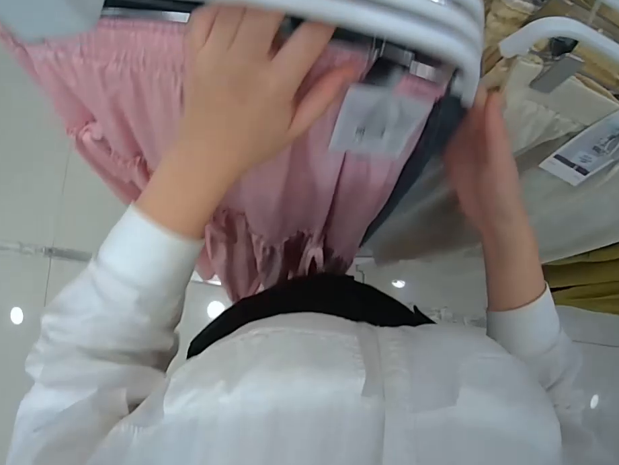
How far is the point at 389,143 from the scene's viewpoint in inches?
12.60

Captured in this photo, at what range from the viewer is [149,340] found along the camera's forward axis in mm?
297

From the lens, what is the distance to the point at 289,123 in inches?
9.37

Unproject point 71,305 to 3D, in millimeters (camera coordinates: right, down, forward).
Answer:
(-181, 56, 276)

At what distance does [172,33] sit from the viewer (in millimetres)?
235

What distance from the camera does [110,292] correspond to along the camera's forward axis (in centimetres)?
27.1

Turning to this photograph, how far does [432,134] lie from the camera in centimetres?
32.2

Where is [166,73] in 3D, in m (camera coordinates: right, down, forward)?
(-0.095, -0.116, 0.267)

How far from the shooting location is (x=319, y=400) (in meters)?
0.20

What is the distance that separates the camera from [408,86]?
9.75 inches

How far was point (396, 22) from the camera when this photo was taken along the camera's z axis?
19.4 centimetres

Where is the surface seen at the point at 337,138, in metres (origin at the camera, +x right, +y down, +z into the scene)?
(0.025, -0.074, 0.324)
